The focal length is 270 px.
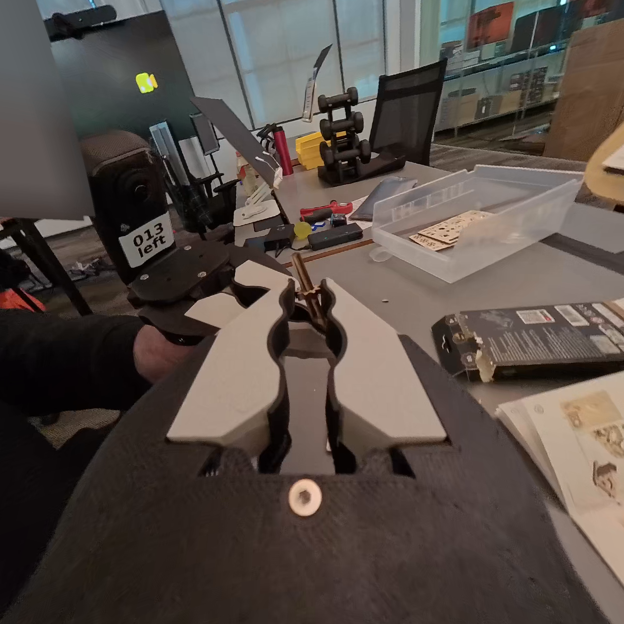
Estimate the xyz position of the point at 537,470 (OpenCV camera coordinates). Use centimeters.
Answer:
(19.5, 13.7, 24.1)

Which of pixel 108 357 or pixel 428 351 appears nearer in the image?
pixel 108 357

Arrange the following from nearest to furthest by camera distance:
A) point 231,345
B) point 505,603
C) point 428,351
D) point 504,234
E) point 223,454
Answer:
1. point 505,603
2. point 223,454
3. point 231,345
4. point 428,351
5. point 504,234

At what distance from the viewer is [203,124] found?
2.409 meters

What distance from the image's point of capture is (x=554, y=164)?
2590 millimetres

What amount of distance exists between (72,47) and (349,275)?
3772 millimetres

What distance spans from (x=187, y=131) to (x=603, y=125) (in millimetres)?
3875

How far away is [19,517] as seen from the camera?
0.201m

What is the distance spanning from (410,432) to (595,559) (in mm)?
260

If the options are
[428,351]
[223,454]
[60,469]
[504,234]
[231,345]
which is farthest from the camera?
[504,234]

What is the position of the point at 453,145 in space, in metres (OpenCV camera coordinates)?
(2.031, -2.385, 3.920)

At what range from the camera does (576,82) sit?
2.357 meters

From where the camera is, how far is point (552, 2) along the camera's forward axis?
3.735 metres

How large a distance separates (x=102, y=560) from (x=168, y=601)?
13mm

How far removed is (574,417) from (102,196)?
365mm

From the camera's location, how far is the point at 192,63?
3712mm

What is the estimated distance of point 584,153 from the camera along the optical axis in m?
2.467

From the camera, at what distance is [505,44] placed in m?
3.937

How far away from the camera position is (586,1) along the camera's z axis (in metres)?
3.619

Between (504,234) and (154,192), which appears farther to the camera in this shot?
(504,234)

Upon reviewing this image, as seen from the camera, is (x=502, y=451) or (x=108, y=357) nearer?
(x=502, y=451)

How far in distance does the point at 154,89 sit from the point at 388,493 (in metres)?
3.860

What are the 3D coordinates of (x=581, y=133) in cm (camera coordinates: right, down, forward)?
(238.9, -158.8, 243.4)
